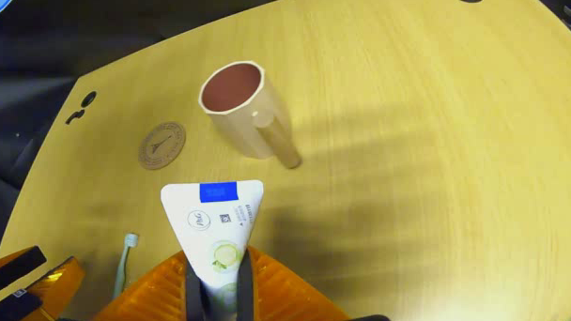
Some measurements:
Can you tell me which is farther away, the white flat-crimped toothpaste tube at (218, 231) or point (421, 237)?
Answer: Point (421, 237)
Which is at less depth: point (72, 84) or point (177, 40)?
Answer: Point (177, 40)
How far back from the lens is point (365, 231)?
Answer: 28.4 centimeters
